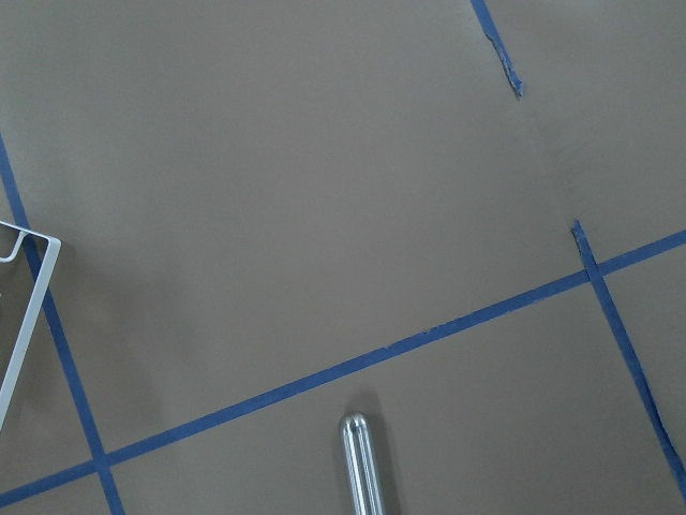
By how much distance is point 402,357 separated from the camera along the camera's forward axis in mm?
376

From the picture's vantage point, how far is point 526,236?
1.248ft

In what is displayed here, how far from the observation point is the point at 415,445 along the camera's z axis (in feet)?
1.217

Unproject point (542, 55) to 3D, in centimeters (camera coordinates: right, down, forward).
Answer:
(15.7, -16.1, 39.1)

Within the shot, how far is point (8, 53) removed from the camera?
408 millimetres

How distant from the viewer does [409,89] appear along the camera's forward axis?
15.47 inches

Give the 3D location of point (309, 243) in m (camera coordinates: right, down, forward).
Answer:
(-0.027, -0.013, 0.386)

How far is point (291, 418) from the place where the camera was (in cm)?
37.6

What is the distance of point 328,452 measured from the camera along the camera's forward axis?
1.223 ft

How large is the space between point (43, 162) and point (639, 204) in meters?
0.468

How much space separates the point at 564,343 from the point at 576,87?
199mm

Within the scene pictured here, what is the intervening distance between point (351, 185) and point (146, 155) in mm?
165

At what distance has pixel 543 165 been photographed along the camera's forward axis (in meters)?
0.384

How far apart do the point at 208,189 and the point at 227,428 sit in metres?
0.185

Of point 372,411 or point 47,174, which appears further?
point 47,174

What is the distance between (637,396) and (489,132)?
0.227 metres

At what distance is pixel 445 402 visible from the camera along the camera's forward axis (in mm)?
373

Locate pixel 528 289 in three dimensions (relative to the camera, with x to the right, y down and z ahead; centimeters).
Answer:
(14.0, 2.2, 37.7)

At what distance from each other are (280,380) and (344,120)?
20.7 centimetres

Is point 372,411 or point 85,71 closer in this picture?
point 372,411

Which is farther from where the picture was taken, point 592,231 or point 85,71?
point 85,71
